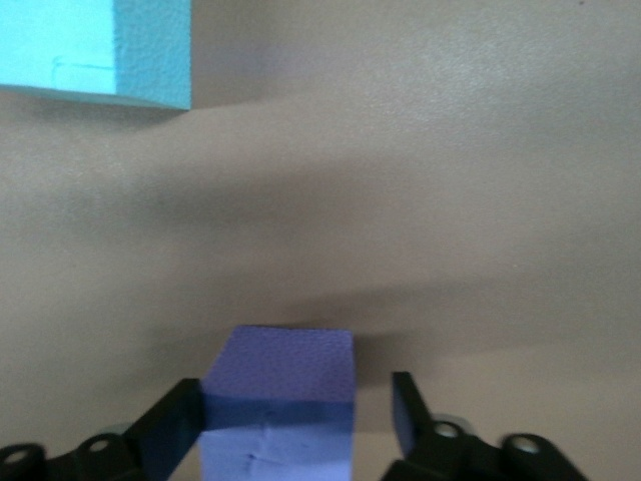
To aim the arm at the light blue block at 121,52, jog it 2.0 inches to the left and 4.8 inches up.
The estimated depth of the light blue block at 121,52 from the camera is 4.6 inches.
